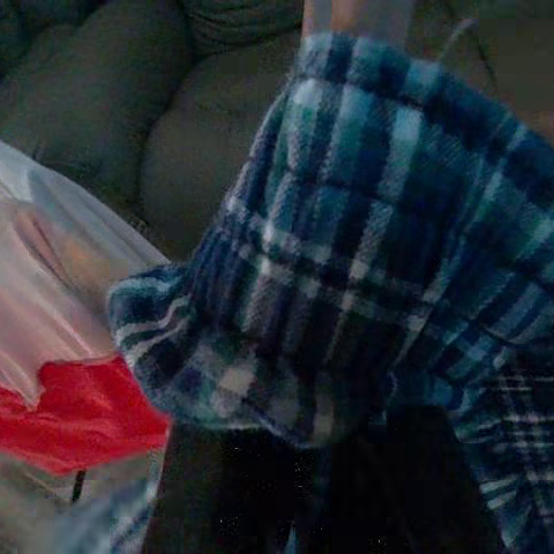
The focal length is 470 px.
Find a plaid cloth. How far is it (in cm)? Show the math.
Position in the image: (374, 254)
Opposite edges: (368, 424), (496, 102)
Size in pixels = sqrt((496 - 368)**2 + (424 - 102)**2) = 347 px
Actual size ~ 4.8 cm
Distance = focal length * actual size / size in pixels = 470 * 4.8 / 347 = 6.5 cm
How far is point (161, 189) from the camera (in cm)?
75.4
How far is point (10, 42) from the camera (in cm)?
111.8
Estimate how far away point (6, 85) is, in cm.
89.9
